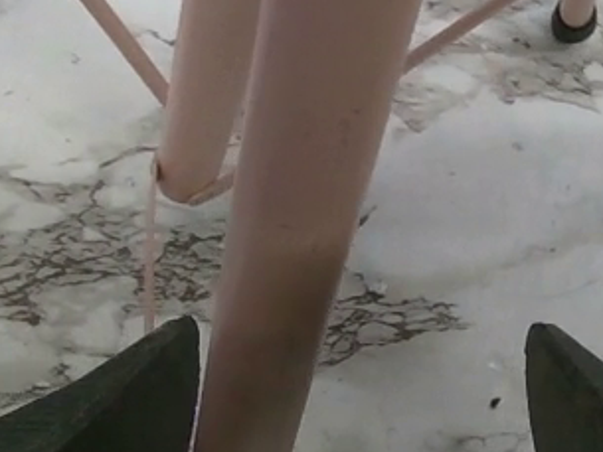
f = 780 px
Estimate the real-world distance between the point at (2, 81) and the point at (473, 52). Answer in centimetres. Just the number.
18.5
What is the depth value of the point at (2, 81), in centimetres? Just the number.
28.5
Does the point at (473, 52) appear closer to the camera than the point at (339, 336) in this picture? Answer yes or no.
no
